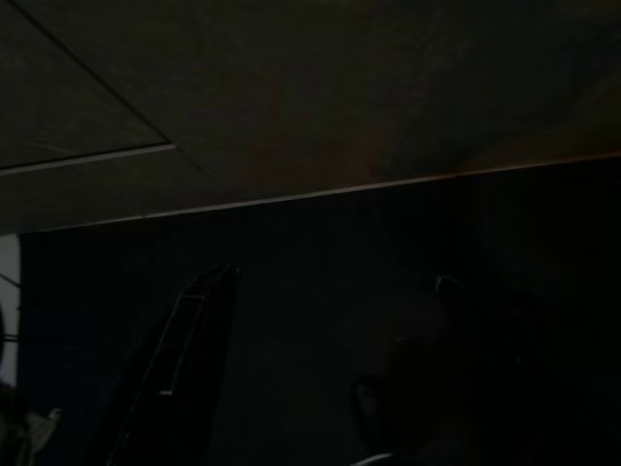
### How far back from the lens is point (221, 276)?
~101 millimeters

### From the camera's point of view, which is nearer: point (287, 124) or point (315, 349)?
Point (287, 124)

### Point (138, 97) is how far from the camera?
~330 millimeters

